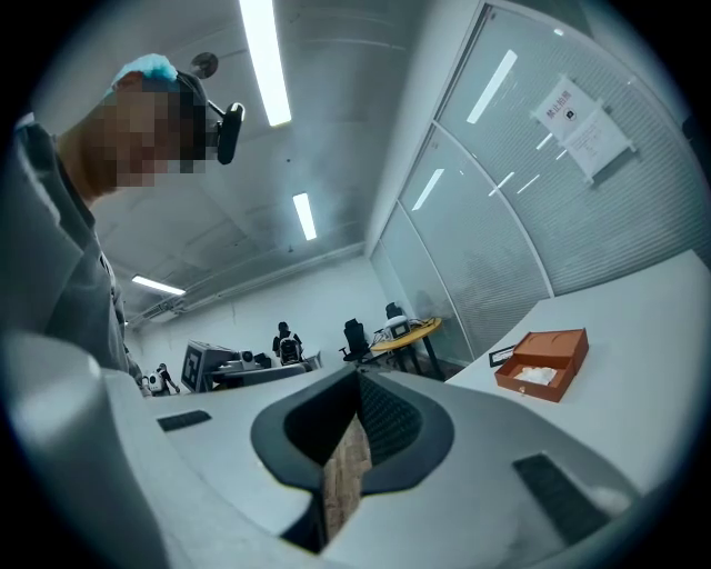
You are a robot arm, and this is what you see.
### In this picture, how far from the camera is the surface at x=331, y=218?
It's roughly 3.75 m from the lens.

### Work out how far the surface at x=378, y=127 is from the camera's viewpoint.
Its depth is about 2.03 m.

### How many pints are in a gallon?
There are eight pints in a gallon.

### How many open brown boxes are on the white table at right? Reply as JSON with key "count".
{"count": 1}

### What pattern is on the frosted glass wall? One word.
Stripes

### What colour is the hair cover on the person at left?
The hair cover is light blue.

### What is the depth value of the spot at x=502, y=356?
0.56 m or so.

